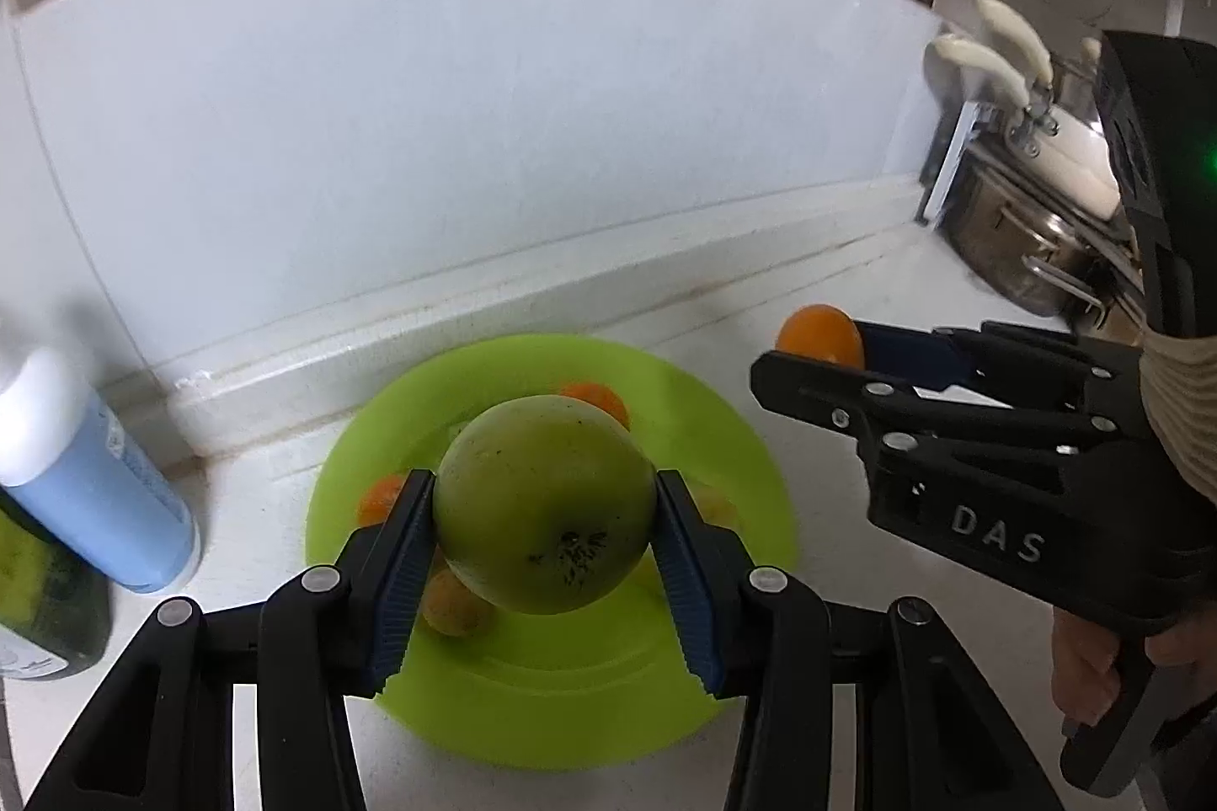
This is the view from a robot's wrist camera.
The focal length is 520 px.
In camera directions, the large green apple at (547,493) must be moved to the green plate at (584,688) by 1.5 cm right, 10.6 cm down and 8.0 cm forward.
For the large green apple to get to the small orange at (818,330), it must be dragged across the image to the right.
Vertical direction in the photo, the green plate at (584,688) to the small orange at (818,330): up.
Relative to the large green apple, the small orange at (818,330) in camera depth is farther.
